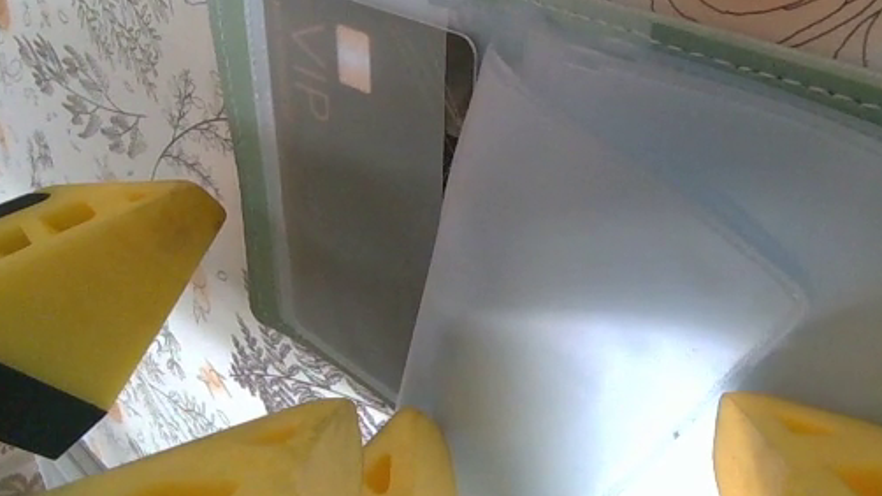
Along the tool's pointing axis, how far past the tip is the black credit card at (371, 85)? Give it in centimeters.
4.7 centimeters.
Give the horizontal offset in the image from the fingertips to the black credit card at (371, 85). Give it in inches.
1.1 inches left.
